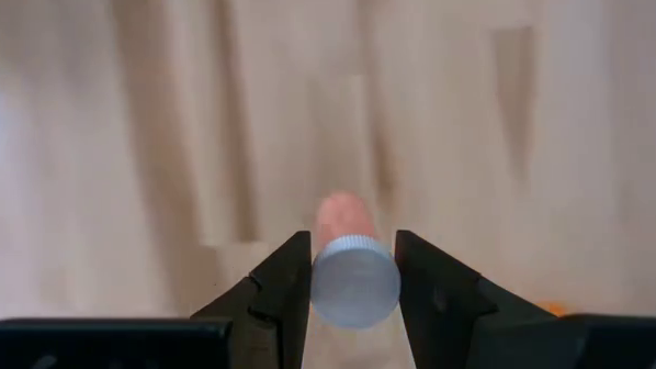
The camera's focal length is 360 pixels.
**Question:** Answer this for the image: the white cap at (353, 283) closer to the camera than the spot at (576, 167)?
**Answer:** yep

